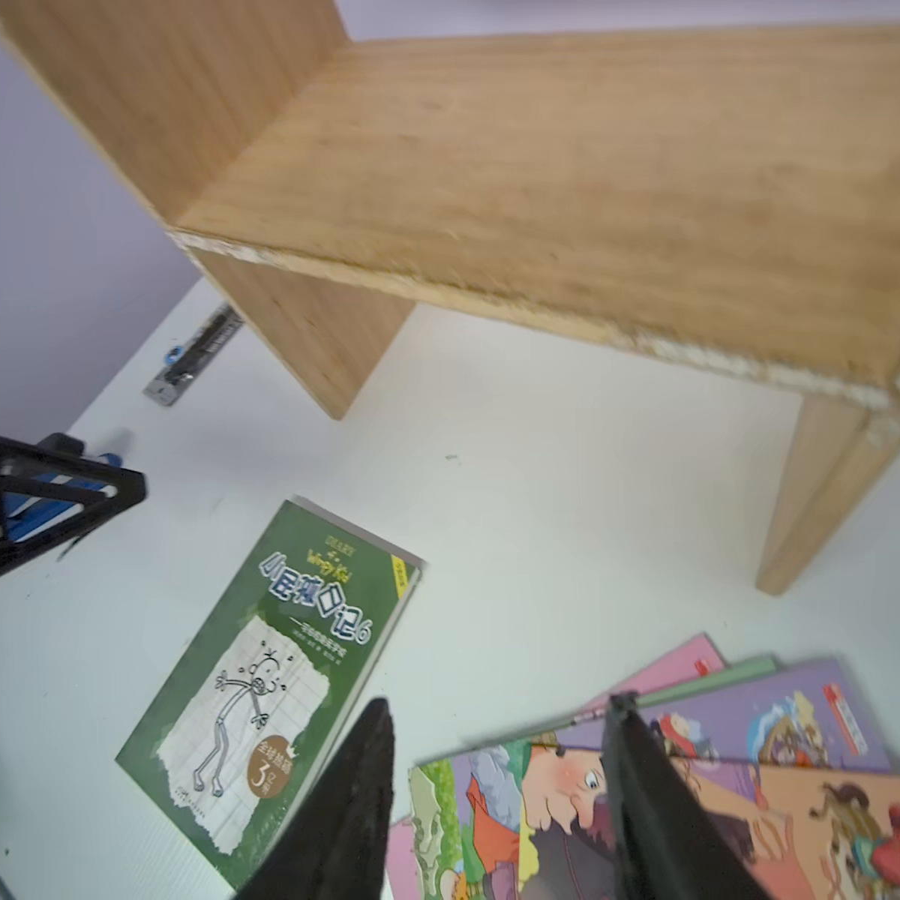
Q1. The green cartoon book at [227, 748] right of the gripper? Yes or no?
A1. no

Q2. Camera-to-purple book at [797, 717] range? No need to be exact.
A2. 28 centimetres

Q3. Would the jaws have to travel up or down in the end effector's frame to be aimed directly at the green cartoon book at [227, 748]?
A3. down

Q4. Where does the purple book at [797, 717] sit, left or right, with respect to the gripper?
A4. right

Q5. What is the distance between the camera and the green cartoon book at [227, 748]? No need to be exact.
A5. 36 centimetres

